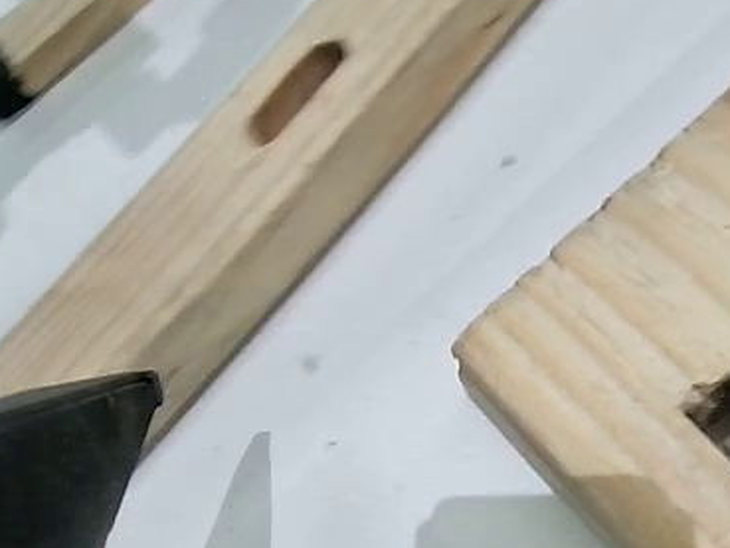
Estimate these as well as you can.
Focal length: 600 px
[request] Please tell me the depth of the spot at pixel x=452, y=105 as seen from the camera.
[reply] 16.2 centimeters.
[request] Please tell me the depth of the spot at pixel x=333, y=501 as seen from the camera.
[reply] 12.8 centimeters.
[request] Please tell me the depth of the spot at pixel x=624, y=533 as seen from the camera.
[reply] 8.1 centimeters.
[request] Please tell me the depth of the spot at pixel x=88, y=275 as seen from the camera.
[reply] 14.8 centimeters.
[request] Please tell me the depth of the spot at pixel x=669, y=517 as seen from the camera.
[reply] 7.9 centimeters.
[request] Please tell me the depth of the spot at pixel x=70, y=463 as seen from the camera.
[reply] 8.2 centimeters.
